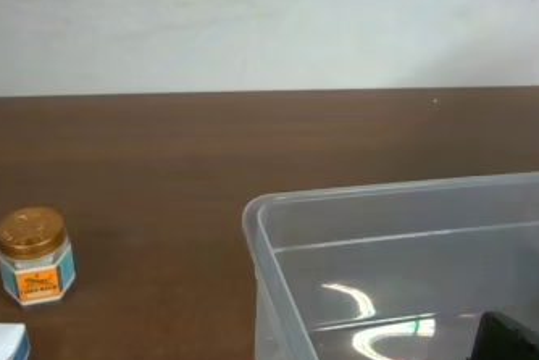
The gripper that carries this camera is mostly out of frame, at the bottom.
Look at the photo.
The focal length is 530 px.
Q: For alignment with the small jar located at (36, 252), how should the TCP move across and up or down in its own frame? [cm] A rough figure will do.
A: 11 centimeters left, 11 centimeters down.
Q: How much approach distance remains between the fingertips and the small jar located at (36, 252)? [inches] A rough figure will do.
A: 7 inches.
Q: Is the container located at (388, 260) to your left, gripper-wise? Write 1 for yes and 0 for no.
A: 0
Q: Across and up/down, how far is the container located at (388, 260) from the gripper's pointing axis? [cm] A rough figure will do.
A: 9 centimeters right, 11 centimeters down.
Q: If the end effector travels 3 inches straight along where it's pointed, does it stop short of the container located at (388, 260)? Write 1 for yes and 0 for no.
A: 1
